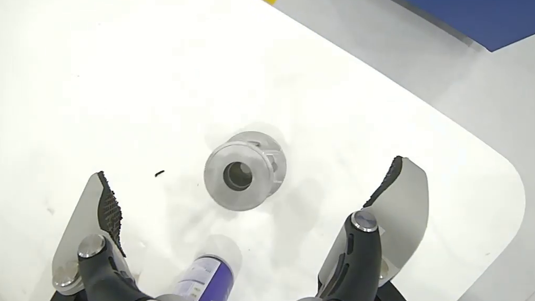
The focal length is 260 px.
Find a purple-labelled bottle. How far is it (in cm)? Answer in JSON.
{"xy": [212, 273], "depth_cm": 20.6}
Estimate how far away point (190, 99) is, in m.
0.23
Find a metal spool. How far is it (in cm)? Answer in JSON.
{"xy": [243, 176], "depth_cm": 16.5}
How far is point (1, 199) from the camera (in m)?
0.28
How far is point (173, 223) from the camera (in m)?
0.24
